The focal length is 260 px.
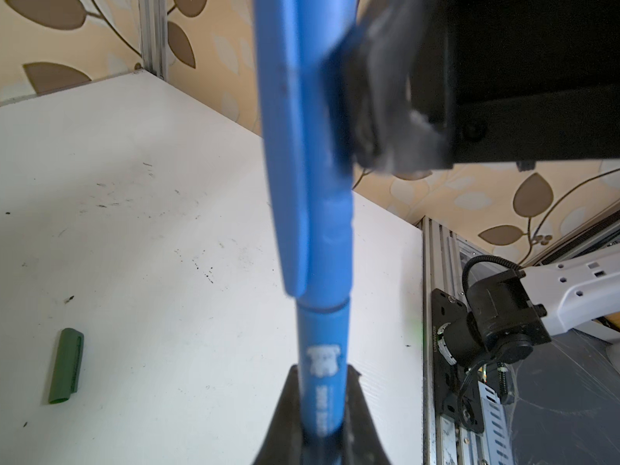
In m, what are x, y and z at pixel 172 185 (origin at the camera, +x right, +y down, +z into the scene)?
(-0.211, -0.068, 0.413)

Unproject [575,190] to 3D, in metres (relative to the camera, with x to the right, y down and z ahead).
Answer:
(0.536, -0.080, 0.494)

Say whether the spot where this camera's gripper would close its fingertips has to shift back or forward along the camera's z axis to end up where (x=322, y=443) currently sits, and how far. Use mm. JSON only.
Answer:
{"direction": "back", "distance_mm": 28}

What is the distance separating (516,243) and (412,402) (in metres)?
0.487

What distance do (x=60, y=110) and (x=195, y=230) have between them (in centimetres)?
29.5

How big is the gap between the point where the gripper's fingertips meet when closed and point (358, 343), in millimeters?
286

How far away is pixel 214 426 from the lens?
0.828ft

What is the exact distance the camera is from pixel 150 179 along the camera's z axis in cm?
40.5

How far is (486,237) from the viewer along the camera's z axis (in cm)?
61.8

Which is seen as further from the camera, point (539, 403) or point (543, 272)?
point (539, 403)

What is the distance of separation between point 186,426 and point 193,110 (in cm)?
52.7

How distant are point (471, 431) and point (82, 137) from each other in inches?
26.68

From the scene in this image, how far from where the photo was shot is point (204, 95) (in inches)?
25.54

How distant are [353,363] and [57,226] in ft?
1.275

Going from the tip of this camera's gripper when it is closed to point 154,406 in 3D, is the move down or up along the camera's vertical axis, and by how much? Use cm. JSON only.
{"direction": "down", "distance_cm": 10.0}

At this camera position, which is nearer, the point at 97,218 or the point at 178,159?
the point at 97,218

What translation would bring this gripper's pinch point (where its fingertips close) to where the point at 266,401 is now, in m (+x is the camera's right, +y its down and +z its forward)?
(-0.050, 0.117, 0.185)

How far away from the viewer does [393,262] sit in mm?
486

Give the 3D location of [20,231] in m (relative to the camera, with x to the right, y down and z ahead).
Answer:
(-0.317, -0.002, 0.302)

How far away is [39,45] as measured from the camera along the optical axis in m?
0.430

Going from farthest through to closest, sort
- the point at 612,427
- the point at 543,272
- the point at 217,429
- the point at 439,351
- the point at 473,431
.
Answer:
the point at 612,427
the point at 439,351
the point at 473,431
the point at 543,272
the point at 217,429

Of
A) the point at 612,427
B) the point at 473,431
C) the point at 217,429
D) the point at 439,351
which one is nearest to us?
the point at 217,429

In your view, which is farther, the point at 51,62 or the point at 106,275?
the point at 51,62

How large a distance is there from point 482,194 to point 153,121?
687mm

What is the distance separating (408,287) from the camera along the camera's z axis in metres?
0.457

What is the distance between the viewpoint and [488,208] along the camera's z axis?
1.892ft

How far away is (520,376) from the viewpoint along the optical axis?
415 mm
